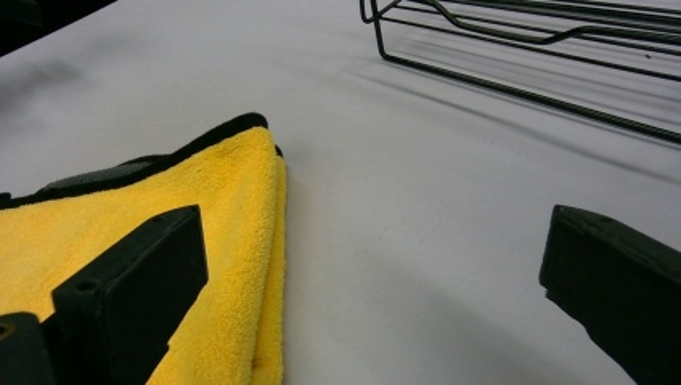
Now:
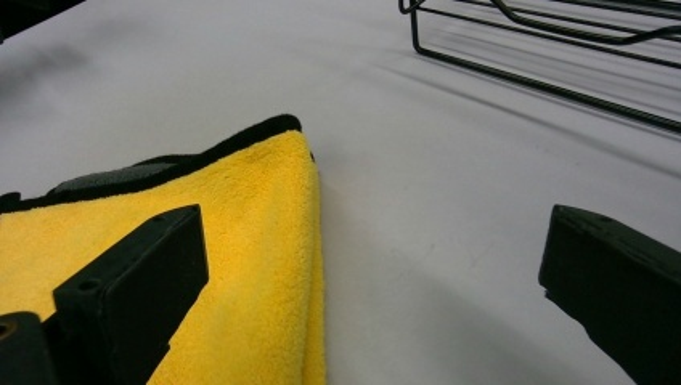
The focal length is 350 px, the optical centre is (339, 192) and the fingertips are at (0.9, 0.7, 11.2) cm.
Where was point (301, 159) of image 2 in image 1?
[265, 152]
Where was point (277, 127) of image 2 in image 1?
[244, 124]
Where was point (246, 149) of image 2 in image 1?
[217, 145]
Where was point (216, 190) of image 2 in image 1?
[190, 182]
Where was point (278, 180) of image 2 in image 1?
[245, 171]
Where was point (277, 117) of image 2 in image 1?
[244, 116]
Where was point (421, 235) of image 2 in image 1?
[377, 219]
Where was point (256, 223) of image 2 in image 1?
[224, 211]
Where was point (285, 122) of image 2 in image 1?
[251, 120]
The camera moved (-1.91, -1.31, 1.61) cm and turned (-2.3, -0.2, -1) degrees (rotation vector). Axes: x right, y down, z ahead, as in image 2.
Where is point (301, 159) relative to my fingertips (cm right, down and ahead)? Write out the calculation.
In image 1: (265, 152)
Lens distortion: small
Without the rotation = (265, 152) rotated by (2.3, 0.2, 1) degrees = (267, 136)
Parallax in x = 267 - 301 = -34 px
Pixels from centre = 267 - 339 = -72 px
Depth = (focal length × move right - pixels from centre × move ahead) / parallax = (350 × (-1.91) - (-72) × 1.61) / (-34) = (-668.5 - (-115.92)) / (-34) = -552.58 / (-34) = 16.3 cm
Right of the camera = (x - centre x) × depth / focal length = (301 - 339) × 16.3 / 350 = -1.8 cm
Down from the camera = (y - centre y) × depth / focal length = (159 - 192) × 16.3 / 350 = -1.5 cm
From the fingertips = (right, down, depth) - fingertips = (-1.8, -1.5, 16.3) - (0.9, 0.7, 11.2) = (-2.7, -2.2, 5.1) cm
Would the fingertips close on that exact spot? no
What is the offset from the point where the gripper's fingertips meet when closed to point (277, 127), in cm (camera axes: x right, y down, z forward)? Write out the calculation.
In image 1: (244, 124)
Lens distortion: small
Without the rotation = (244, 124) rotated by (2.3, 0.2, 1) degrees = (246, 108)
Parallax in x = 246 - 277 = -31 px
Pixels from centre = 246 - 339 = -93 px
Depth = (focal length × move right - pixels from centre × move ahead) / parallax = (350 × (-1.91) - (-93) × 1.61) / (-31) = (-668.5 - (-149.73)) / (-31) = -518.77 / (-31) = 16.7 cm
Right of the camera = (x - centre x) × depth / focal length = (277 - 339) × 16.7 / 350 = -3.0 cm
Down from the camera = (y - centre y) × depth / focal length = (127 - 192) × 16.7 / 350 = -3.1 cm
From the fingertips = (right, down, depth) - fingertips = (-3.0, -3.1, 16.7) - (0.9, 0.7, 11.2) = (-3.9, -3.8, 5.5) cm
Would the fingertips close on that exact spot? no
